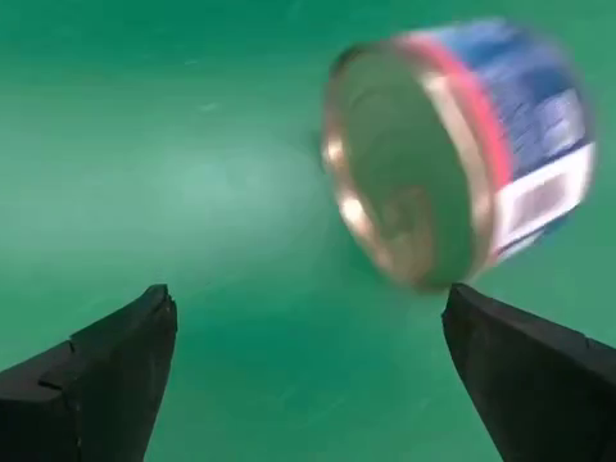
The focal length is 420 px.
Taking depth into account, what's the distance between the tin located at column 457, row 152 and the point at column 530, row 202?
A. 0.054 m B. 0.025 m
B
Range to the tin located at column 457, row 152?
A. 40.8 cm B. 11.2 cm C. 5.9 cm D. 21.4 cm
B
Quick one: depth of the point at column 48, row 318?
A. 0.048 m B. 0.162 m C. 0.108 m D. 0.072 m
B
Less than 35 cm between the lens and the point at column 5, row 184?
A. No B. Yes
B
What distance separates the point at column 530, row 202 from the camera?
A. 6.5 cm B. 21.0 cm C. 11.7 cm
C
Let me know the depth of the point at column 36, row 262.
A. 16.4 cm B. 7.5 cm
A
